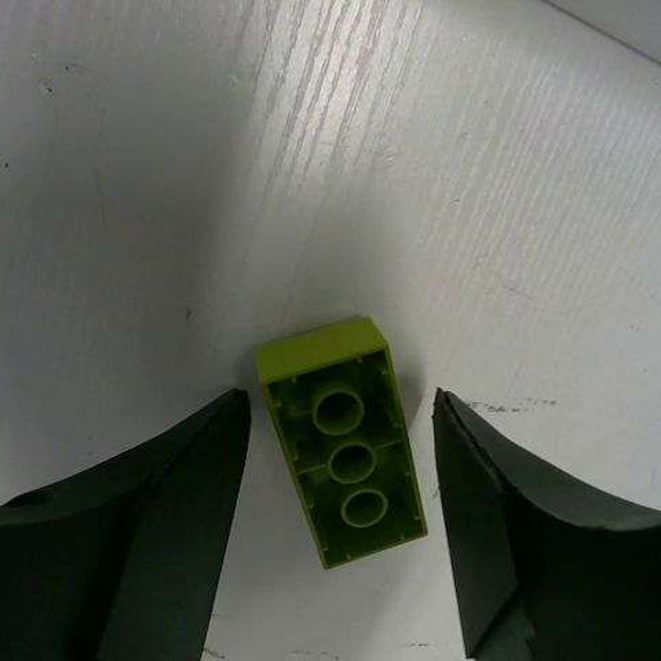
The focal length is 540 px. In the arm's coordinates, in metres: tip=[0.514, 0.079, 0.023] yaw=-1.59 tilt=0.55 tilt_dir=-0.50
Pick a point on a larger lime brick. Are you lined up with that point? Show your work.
Larger lime brick: at (327, 379)
Going straight down, the gripper lands at: (339, 398)
Error right in the picture ≈ -0.005 m
Error up in the picture ≈ 0.012 m
Picture right, in the arm's axes = (cos(yaw), sin(yaw)) = (cos(-1.59), sin(-1.59)) = (-0.019, -1.000)
Picture up, in the arm's axes = (-sin(yaw), cos(yaw)) = (1.000, -0.019)
Move = error right * picture right + error up * picture up = -0.005 * (-0.019, -1.000) + 0.012 * (1.000, -0.019) = (0.012, 0.005) m
Target = tip + move = (0.514, 0.079) + (0.012, 0.005) = (0.526, 0.084) m
Distance to move = sqrt(0.012^2 + 0.005^2) = 0.013 m
Lined up (within 0.02 m)? 0.013 < 0.02, so yes
